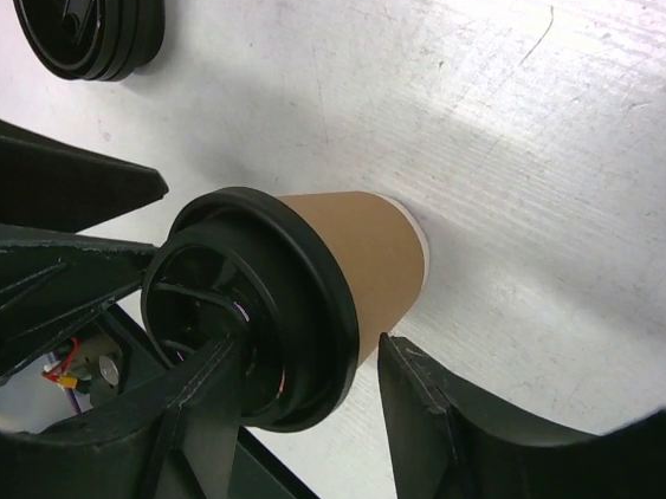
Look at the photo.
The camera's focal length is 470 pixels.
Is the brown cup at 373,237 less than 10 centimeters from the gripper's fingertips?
Yep.
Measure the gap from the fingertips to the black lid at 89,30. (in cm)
23.1 centimeters.
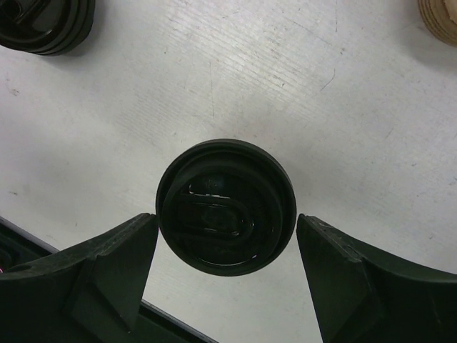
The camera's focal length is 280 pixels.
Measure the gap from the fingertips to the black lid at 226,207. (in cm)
0.7 centimeters.
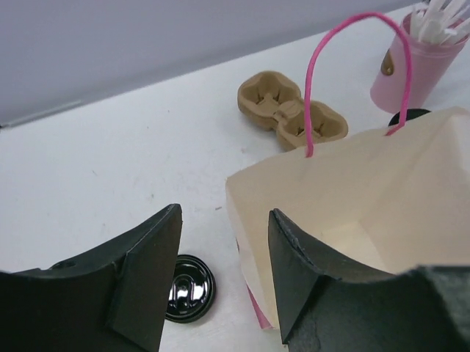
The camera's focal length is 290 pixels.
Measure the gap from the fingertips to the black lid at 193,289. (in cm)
29.6 centimeters.
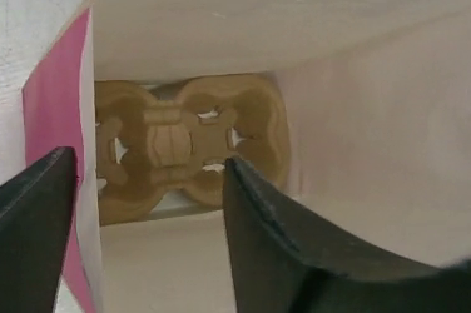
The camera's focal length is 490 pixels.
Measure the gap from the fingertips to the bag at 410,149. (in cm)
24.1 centimeters.
